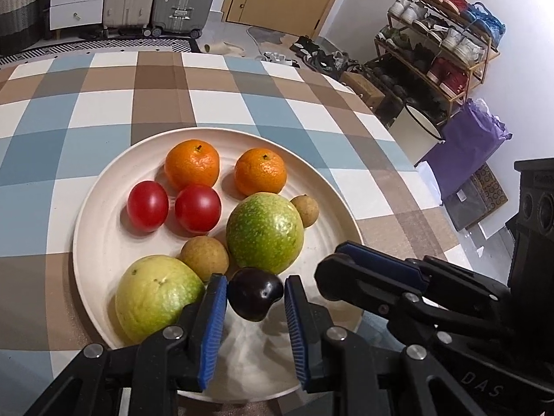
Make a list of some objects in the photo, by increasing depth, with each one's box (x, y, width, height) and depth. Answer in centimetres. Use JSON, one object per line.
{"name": "green guava", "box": [115, 255, 89, 88], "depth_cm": 10.5}
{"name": "white round plate", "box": [73, 127, 288, 276], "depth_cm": 14.3}
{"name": "green guava", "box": [226, 192, 78, 82], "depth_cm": 14.4}
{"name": "red cherry tomato", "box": [127, 181, 42, 52], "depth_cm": 15.3}
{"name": "red cherry tomato", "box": [175, 185, 46, 49], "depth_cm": 16.1}
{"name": "purple bag", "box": [422, 99, 90, 101], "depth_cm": 89.8}
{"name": "white trash bin", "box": [388, 104, 56, 62], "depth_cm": 102.6}

